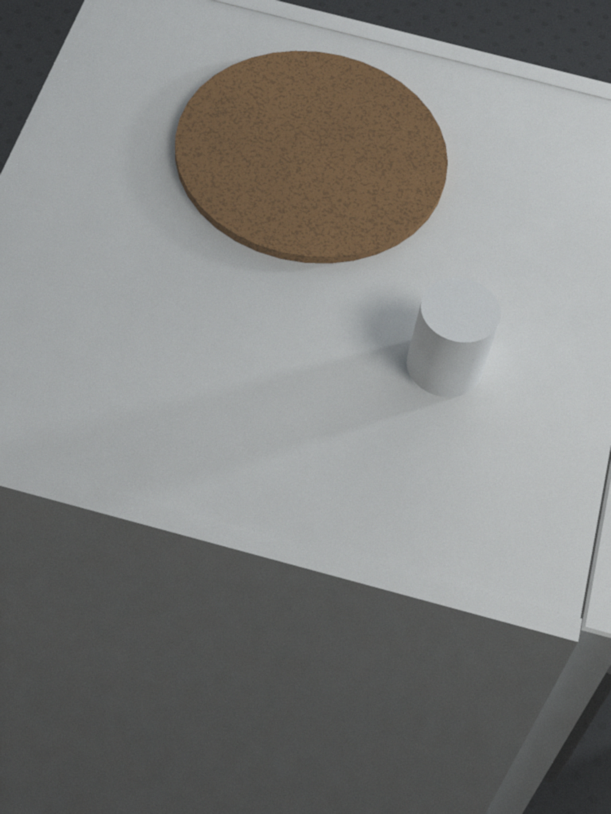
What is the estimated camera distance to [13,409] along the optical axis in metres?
0.544

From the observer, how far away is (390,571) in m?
0.524

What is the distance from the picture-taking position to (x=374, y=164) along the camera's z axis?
61.3 centimetres

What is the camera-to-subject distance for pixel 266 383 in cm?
55.9

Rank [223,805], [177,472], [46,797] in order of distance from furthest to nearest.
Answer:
[46,797] → [223,805] → [177,472]

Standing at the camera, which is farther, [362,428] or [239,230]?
[239,230]

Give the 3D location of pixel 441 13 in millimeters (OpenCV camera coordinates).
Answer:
(114, -330, 1381)

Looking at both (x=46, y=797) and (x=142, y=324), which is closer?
(x=142, y=324)

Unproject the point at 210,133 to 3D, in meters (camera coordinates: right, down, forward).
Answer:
(-0.035, -0.102, 0.614)

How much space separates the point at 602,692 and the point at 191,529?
0.279 meters

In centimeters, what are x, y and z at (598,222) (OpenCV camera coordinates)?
(10.9, -6.9, 61.3)

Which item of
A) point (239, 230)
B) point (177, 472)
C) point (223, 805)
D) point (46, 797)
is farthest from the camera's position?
point (46, 797)

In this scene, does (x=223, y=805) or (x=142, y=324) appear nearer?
(x=142, y=324)

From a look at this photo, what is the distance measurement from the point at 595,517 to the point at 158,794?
10.77 inches

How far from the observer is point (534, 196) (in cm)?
61.7

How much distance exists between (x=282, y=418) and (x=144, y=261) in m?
0.080

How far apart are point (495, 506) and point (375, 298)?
0.091m

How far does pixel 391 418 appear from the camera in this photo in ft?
1.825

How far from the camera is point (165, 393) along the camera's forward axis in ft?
1.815

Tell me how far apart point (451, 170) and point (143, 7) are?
0.141 meters

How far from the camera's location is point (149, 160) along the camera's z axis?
609mm

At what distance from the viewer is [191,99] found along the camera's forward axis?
62.2 cm

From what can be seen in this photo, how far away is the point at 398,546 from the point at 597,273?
139 millimetres
